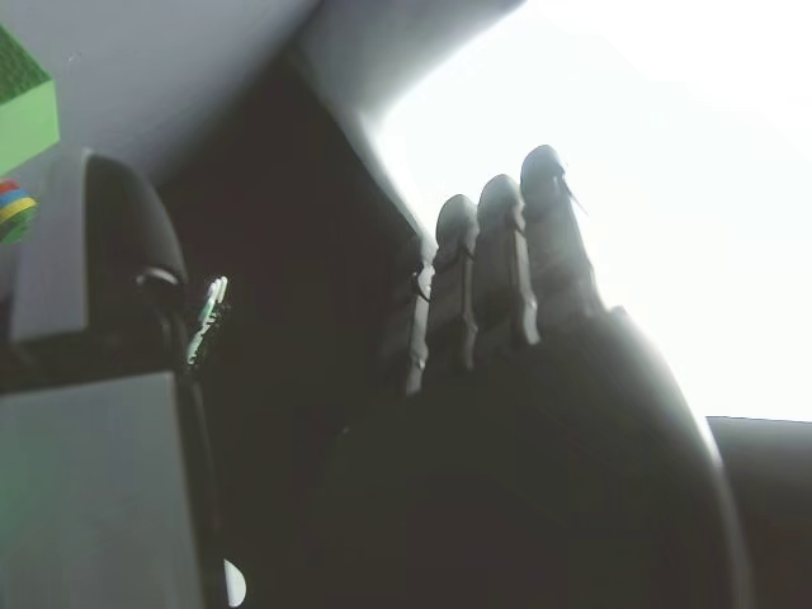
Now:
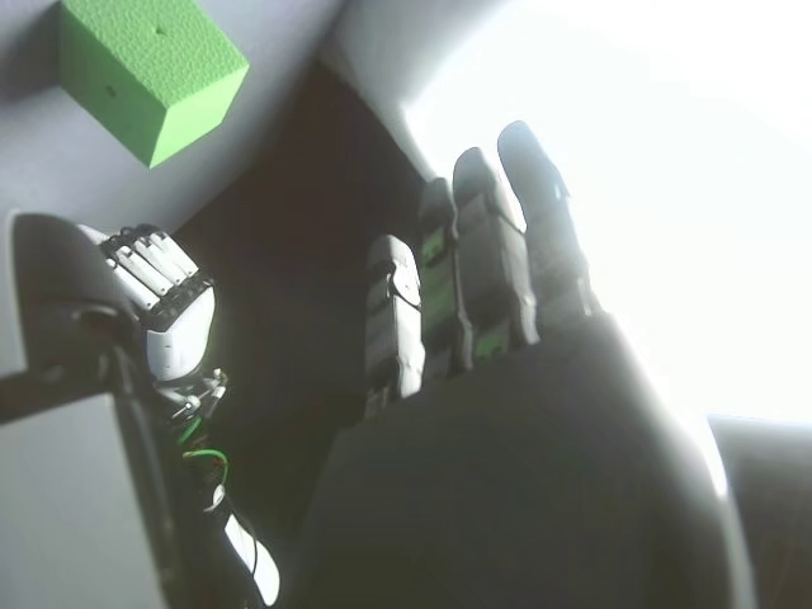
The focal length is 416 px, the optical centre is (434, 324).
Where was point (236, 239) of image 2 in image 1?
[184, 225]
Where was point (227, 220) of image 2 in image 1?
[176, 206]
